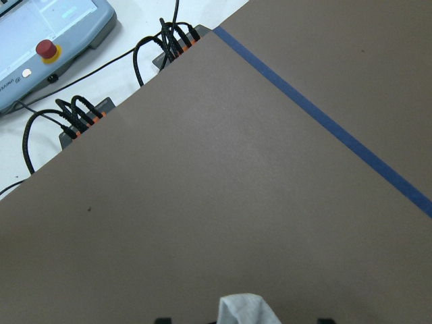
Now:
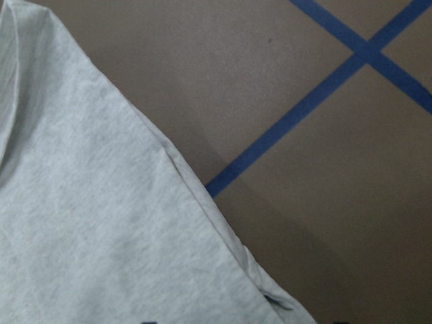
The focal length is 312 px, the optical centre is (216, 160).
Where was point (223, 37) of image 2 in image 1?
out of view
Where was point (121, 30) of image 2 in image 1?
[300, 283]
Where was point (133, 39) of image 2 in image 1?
[319, 299]
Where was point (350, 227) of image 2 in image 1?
out of view
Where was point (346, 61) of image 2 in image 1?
out of view
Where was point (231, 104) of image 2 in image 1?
out of view
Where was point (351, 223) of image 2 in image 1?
out of view
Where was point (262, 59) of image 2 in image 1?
out of view
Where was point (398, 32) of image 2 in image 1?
out of view
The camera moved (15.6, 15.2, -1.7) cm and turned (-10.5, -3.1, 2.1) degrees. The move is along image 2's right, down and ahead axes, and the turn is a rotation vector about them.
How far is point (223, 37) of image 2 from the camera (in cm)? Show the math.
Same point in image 1: out of view, so can't triangulate
Depth ≈ 22.6 cm
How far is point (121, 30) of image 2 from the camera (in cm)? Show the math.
Same point in image 1: (300, 283)
Lens distortion: small
With the camera's turn undone = (300, 283) rotated by (10.5, 3.1, -2.1) degrees = (317, 219)
Shift in x = 317 − 121 = 196 px
Pixels from centre = 317 − 216 = 101 px
Depth = (focal length × move right − pixels from centre × move ahead) ÷ shift = (312 × 15.6 − 101 × (-1.7)) ÷ 196 = (4867.2 − (-171.7)) ÷ 196 = 5038.9 ÷ 196 = 25.7 cm
